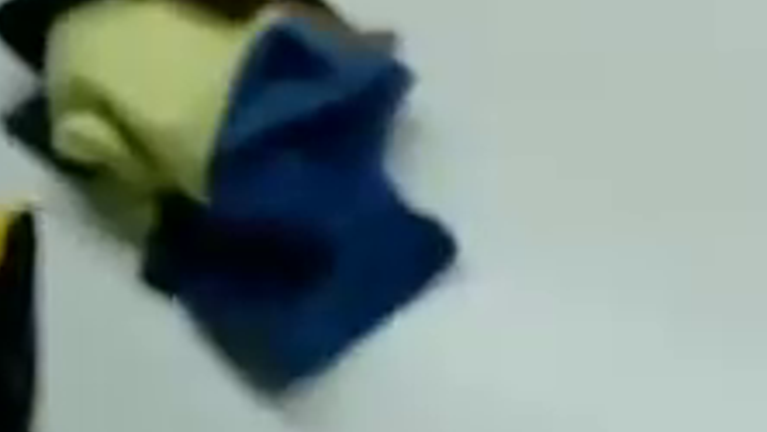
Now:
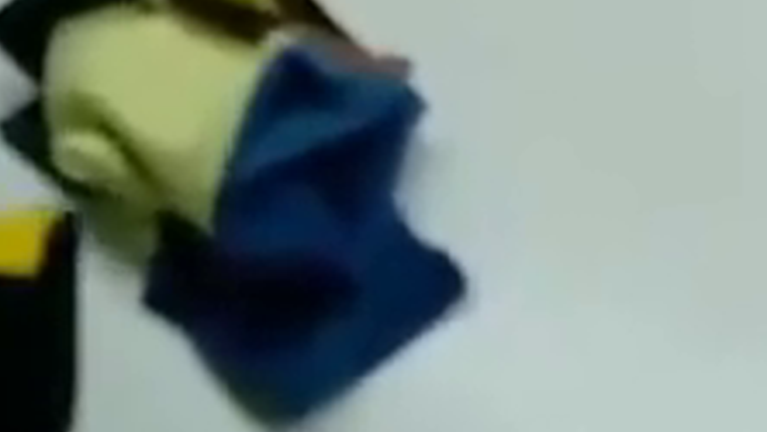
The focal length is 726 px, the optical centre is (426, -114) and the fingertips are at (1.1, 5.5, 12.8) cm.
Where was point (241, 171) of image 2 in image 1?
[230, 145]
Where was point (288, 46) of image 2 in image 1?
[276, 24]
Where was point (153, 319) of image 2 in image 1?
[149, 293]
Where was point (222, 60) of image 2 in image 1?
[214, 40]
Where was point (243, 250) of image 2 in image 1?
[236, 220]
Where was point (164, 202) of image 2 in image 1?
[161, 178]
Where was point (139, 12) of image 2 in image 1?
out of view
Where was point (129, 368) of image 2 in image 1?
[123, 340]
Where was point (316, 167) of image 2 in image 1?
[304, 139]
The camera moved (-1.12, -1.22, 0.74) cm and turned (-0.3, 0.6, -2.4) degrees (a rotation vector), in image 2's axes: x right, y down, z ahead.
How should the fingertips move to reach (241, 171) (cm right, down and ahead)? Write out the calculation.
In image 1: (230, 145)
Lens distortion: too large to triangulate
Depth by eye ≈ 21.4 cm
Right of the camera ≈ -5.9 cm
Down from the camera ≈ 9.1 cm
From the fingertips = (right, down, depth) − fingertips = (-5.9, 9.1, 21.4) − (1.1, 5.5, 12.8) = (-7.0, 3.6, 8.6) cm
If I closed now, would that point be between the fingertips? no
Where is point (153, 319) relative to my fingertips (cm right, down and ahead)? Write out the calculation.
In image 1: (149, 293)
Lens distortion: too large to triangulate
Depth by eye ≈ 21.5 cm
Right of the camera ≈ -9.9 cm
Down from the camera ≈ 15.7 cm
From the fingertips = (right, down, depth) − fingertips = (-9.9, 15.7, 21.5) − (1.1, 5.5, 12.8) = (-11.0, 10.2, 8.7) cm
If I closed now, would that point be between the fingertips? no
